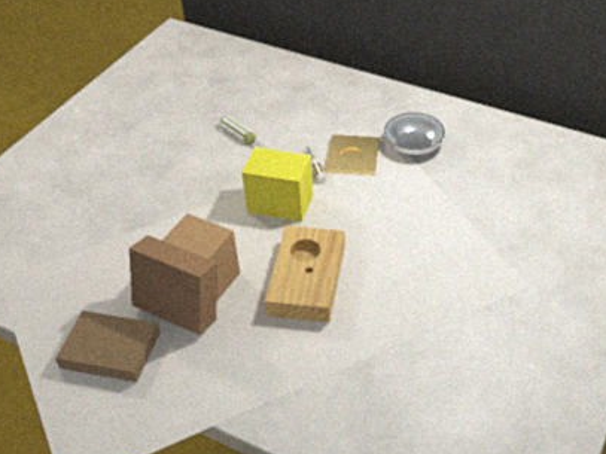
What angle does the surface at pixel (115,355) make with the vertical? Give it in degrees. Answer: 90 deg.
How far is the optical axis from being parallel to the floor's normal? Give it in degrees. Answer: 45 deg.
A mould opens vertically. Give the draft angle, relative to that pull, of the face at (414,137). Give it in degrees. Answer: 88 deg.
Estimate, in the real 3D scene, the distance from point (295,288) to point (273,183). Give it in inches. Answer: 6.5 in.
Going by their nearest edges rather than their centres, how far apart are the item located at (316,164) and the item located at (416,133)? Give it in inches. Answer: 4.1 in.
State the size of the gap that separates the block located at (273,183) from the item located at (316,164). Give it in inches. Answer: 1.0 in.
